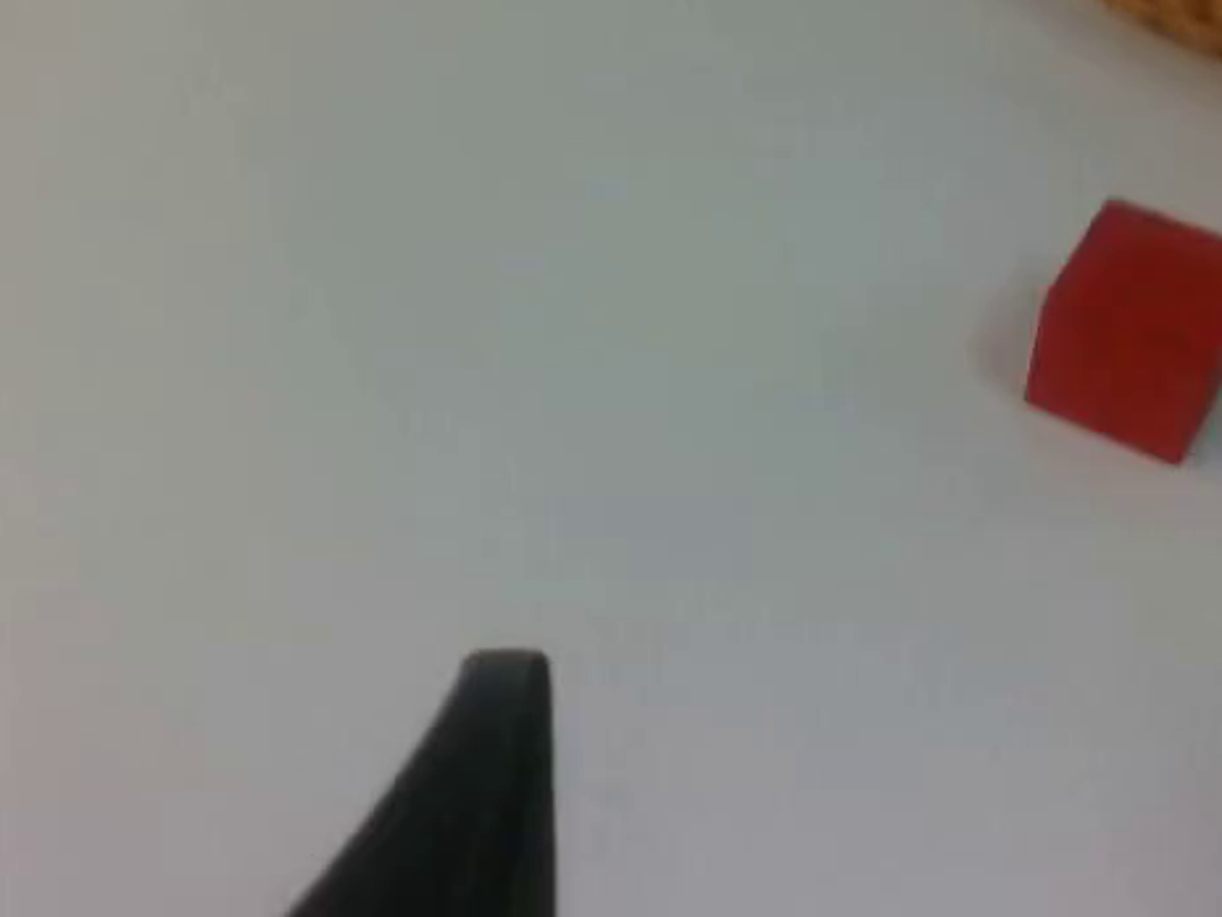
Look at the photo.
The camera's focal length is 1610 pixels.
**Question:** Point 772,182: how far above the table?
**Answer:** approx. 0.0 centimetres

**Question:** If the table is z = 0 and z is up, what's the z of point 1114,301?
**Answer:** approx. 4.8 centimetres

